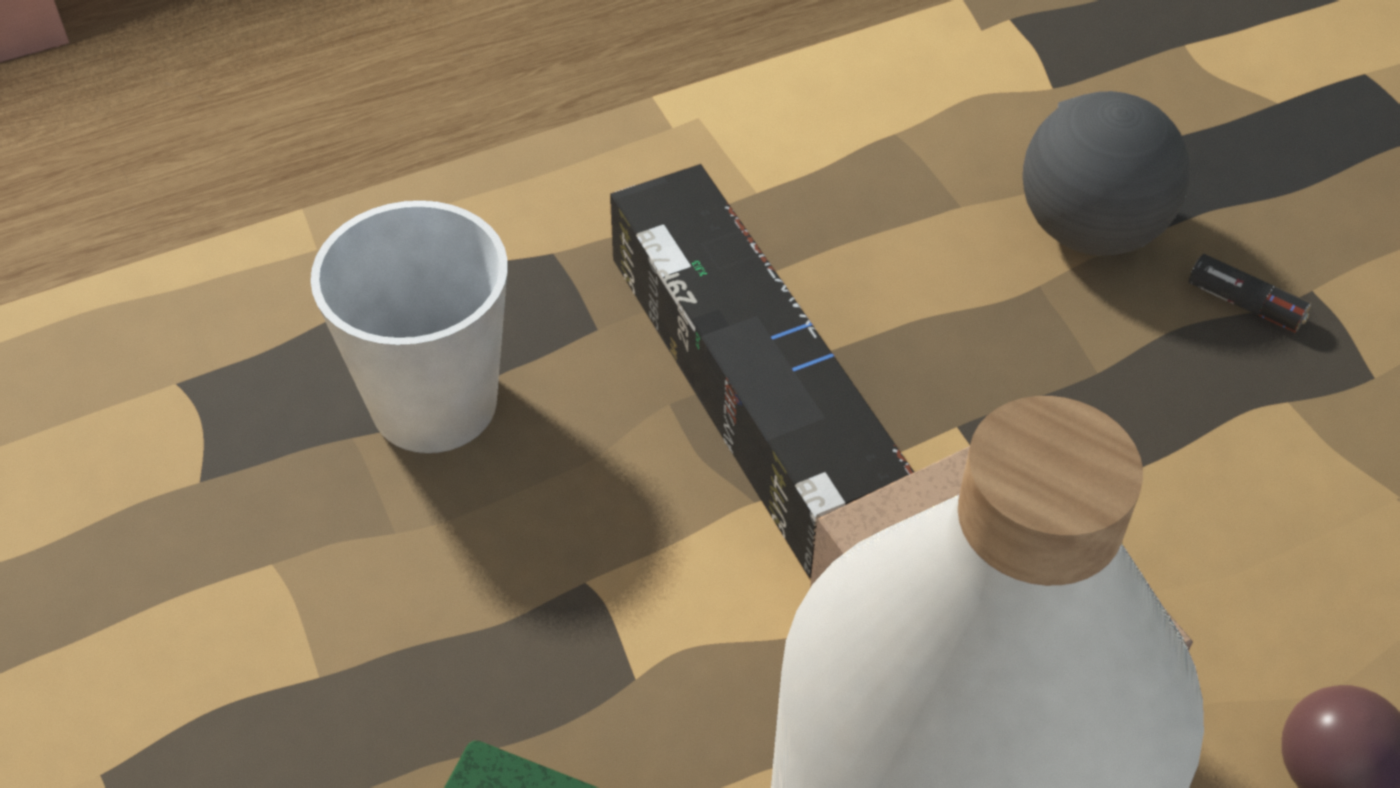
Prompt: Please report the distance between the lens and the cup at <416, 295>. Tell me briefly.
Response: 26.9 inches or so.

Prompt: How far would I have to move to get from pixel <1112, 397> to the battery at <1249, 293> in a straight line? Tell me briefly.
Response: Roughly 3.2 inches.

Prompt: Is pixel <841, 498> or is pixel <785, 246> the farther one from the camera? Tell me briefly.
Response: Probably pixel <785, 246>.

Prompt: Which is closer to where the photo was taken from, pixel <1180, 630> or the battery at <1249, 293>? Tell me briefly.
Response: Closer: pixel <1180, 630>

